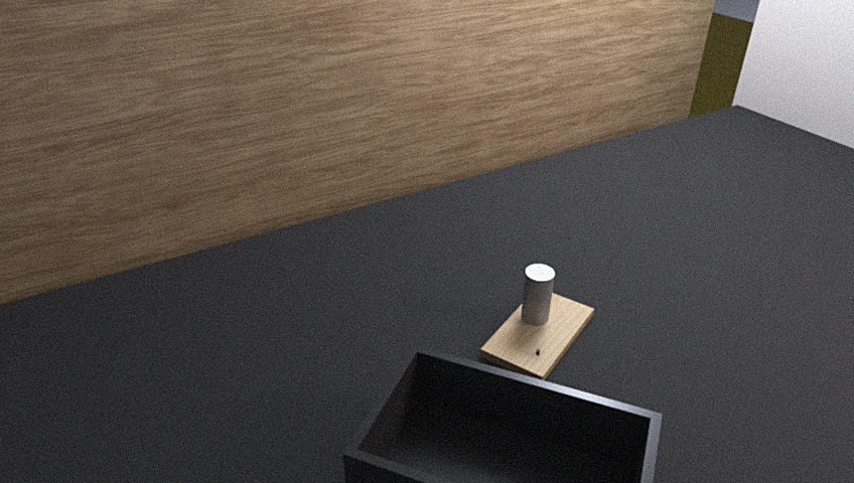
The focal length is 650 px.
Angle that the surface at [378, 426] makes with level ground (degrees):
89
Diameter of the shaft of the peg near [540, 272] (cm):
3.3
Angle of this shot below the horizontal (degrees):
33
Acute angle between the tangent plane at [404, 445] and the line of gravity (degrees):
90
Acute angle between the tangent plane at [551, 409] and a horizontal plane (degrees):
90
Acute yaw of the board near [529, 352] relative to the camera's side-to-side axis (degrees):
55
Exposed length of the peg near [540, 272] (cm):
6.6
